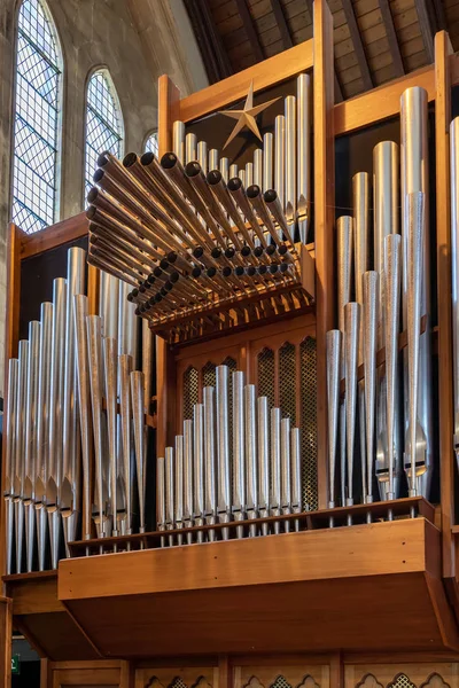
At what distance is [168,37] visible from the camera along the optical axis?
1378cm

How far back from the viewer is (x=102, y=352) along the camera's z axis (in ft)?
25.8

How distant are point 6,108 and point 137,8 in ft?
11.7

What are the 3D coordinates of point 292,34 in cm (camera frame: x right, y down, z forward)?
(81, -402, 1362)

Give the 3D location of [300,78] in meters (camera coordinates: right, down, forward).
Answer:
(0.51, -1.93, 7.63)

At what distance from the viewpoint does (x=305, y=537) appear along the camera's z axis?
20.1 ft

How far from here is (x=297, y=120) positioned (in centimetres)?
759

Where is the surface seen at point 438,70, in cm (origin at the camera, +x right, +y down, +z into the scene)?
(138, -181, 692)

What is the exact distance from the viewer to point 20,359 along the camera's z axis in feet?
28.2

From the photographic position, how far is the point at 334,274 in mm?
7188

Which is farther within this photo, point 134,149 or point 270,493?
point 134,149

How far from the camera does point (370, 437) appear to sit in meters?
6.27

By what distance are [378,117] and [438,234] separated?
1.17m

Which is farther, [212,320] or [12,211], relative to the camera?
[12,211]

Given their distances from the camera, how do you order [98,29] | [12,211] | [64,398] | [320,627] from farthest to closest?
[98,29]
[12,211]
[64,398]
[320,627]

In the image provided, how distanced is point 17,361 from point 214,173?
3.01m

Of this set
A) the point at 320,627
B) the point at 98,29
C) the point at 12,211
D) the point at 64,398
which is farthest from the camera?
the point at 98,29

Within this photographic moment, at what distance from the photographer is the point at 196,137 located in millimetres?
8227

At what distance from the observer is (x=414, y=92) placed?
22.9ft

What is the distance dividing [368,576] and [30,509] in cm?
314

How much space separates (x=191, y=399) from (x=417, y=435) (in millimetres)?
2050

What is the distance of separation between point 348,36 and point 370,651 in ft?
28.4

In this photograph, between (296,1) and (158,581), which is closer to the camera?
(158,581)
